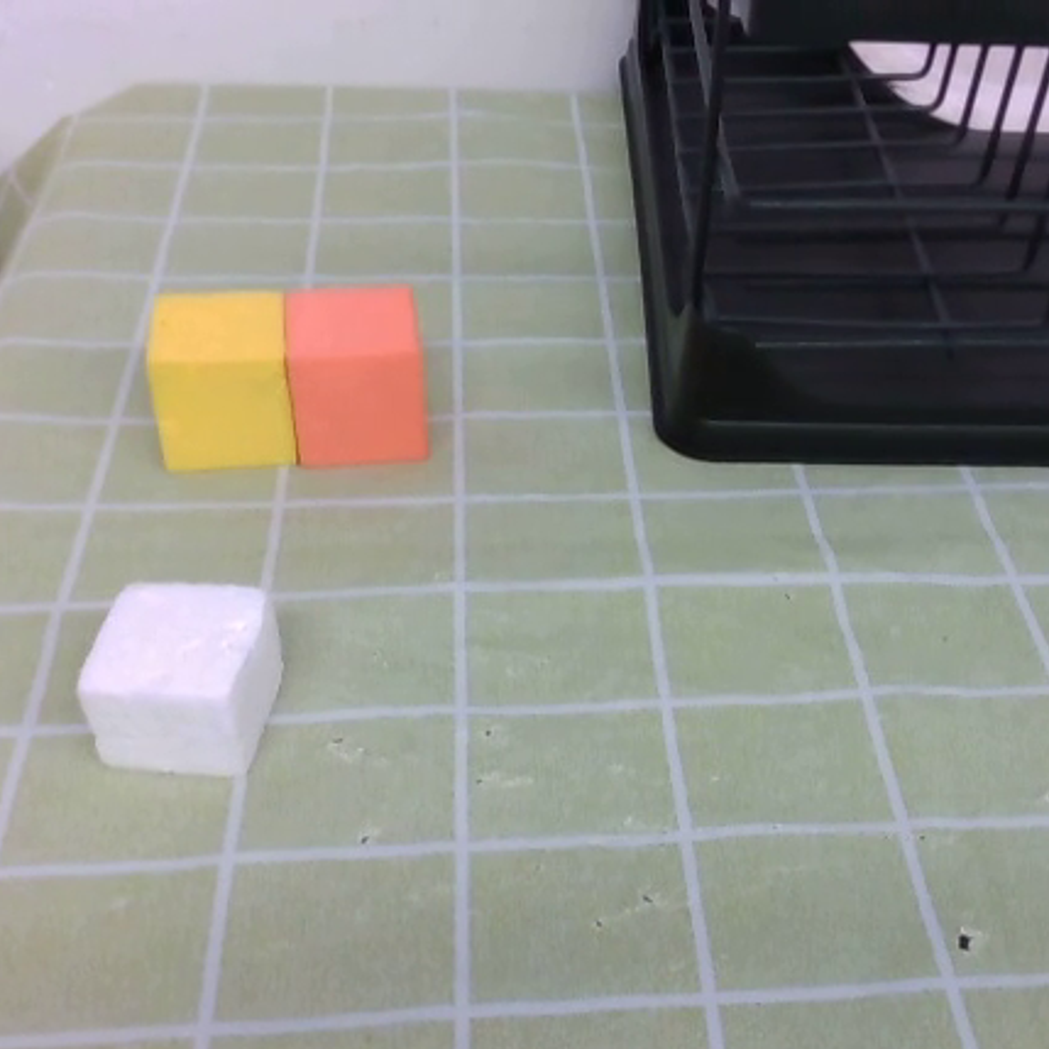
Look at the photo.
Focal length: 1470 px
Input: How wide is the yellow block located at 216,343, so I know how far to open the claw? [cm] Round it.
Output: Around 4 cm.
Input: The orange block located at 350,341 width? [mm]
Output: Around 36 mm.
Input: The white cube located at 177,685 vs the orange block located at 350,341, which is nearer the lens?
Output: The white cube.
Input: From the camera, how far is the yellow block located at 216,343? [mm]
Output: Around 404 mm.
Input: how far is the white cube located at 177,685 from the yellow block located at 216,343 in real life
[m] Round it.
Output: Around 0.12 m.
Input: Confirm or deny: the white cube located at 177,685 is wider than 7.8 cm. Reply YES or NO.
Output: NO.
